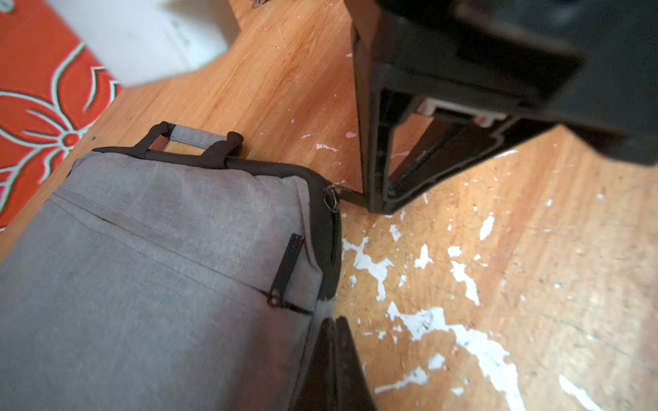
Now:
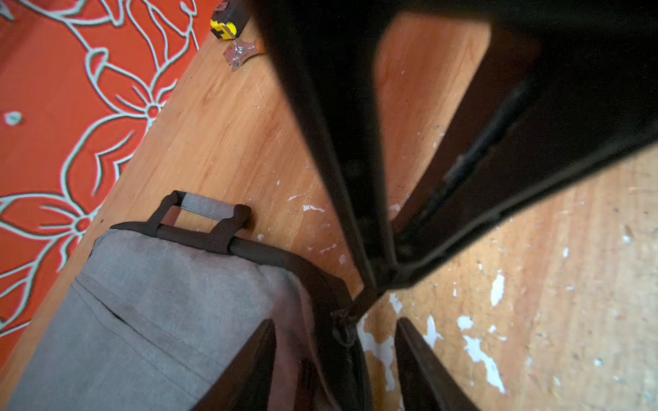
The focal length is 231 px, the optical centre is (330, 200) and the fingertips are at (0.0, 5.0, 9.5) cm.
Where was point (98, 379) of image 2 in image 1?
[85, 268]
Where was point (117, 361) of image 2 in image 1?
[105, 254]
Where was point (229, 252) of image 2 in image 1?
[225, 166]
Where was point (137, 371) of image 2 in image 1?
[127, 259]
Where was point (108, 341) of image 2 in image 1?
[95, 240]
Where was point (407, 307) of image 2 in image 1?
[405, 236]
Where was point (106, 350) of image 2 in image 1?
[92, 246]
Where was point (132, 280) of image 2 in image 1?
[119, 192]
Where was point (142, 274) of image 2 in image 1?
[130, 187]
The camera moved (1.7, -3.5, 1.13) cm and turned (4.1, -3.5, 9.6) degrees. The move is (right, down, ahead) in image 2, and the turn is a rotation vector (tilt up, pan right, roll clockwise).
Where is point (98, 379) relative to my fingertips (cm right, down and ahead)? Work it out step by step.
Match in image 1: (85, 268)
Lens distortion: small, but non-square pixels can throw off triangulation
Estimated depth ~ 17.4 cm
Right of the camera ~ -17.6 cm
Down from the camera ~ 12.7 cm
Offset = (right, down, depth) - fingertips = (-17.6, 12.7, 17.4) - (0.0, 5.0, 9.5) = (-17.6, 7.7, 7.9) cm
Between the fingers? no
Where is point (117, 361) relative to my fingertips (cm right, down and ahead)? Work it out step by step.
Match in image 1: (105, 254)
Lens distortion: small, but non-square pixels can throw off triangulation
Estimated depth ~ 17.3 cm
Right of the camera ~ -16.0 cm
Down from the camera ~ 11.4 cm
Offset = (right, down, depth) - fingertips = (-16.0, 11.4, 17.3) - (0.0, 5.0, 9.5) = (-16.0, 6.4, 7.8) cm
Between the fingers? no
